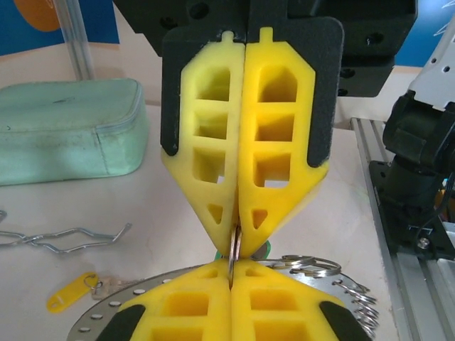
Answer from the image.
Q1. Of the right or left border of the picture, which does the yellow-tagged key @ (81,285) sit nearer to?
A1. left

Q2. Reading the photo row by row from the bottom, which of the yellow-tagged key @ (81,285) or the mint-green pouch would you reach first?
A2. the yellow-tagged key

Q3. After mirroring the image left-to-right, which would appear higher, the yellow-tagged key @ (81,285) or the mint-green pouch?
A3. the mint-green pouch

